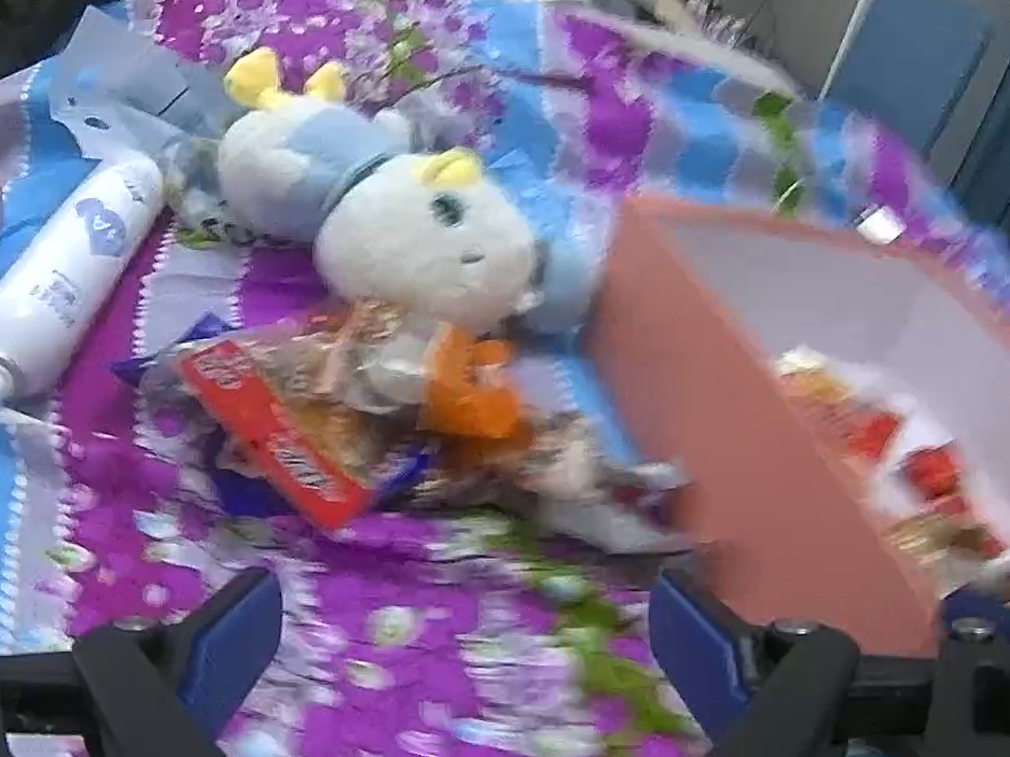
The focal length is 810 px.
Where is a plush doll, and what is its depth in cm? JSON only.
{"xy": [424, 234], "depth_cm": 45.5}
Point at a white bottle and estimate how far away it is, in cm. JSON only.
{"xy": [28, 325], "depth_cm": 36.6}
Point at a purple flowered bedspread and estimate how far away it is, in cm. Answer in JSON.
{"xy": [454, 661], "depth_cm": 33.4}
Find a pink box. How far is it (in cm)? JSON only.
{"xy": [789, 535], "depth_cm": 33.4}
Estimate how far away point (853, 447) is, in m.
0.478
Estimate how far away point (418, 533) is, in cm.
37.8
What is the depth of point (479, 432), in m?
0.402
